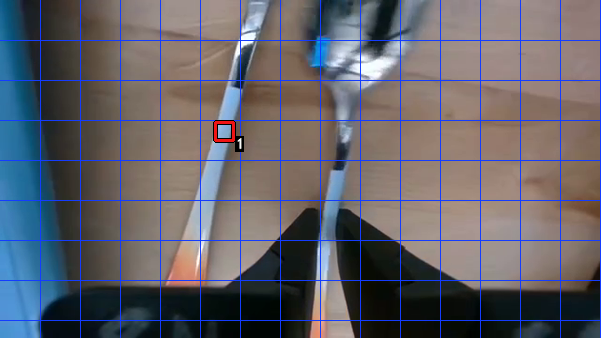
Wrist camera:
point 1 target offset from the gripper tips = 3.4 cm to the left, then 3.4 cm up, then 0.4 cm back
